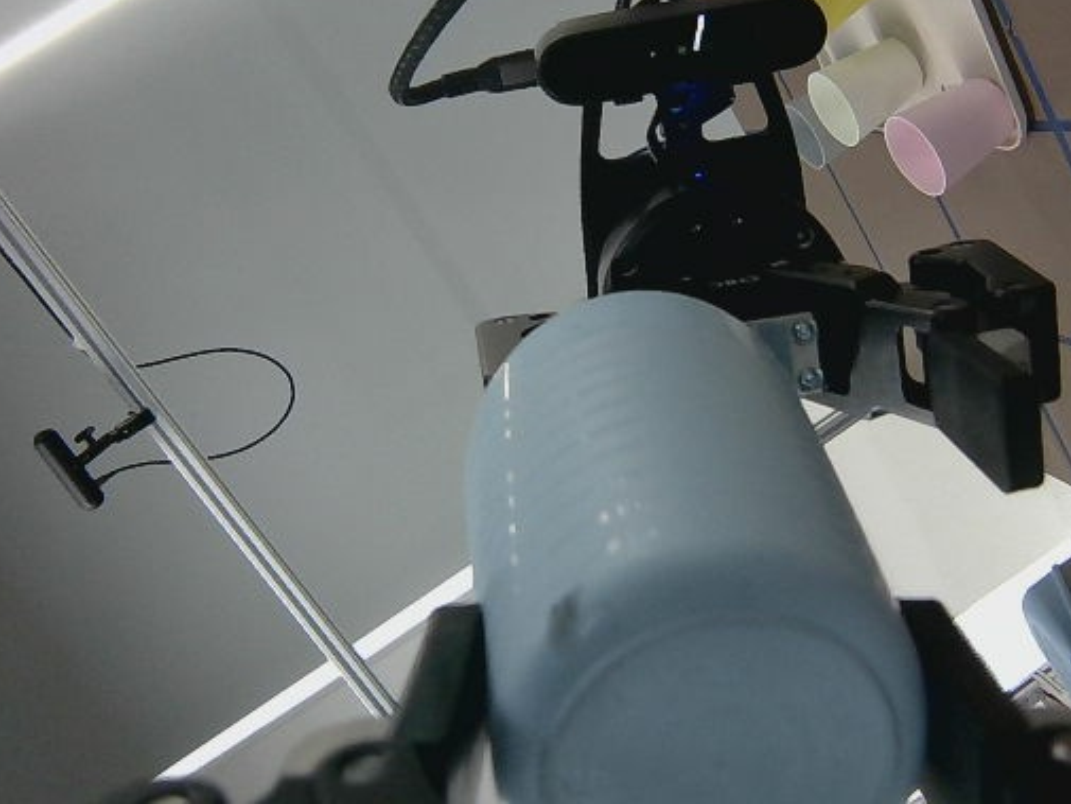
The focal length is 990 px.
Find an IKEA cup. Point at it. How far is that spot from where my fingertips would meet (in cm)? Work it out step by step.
Where the fingertips would meet: pixel (687, 650), depth ≈ 16.0 cm
IKEA cup: pixel (938, 136), depth ≈ 78.8 cm
Forward = object depth − fingertip depth = 78.8 − 16.0 = 62.8 cm
Right of the fingertips ≈ 24.6 cm
Down from the fingertips ≈ -18.4 cm
Straight-line distance = √(forward² + right² + down²) = √(62.8² + 24.6² + (-18.4)²) = 69.9 cm
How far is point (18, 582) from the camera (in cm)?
191.6
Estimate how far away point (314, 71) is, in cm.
185.6
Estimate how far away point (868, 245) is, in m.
1.277
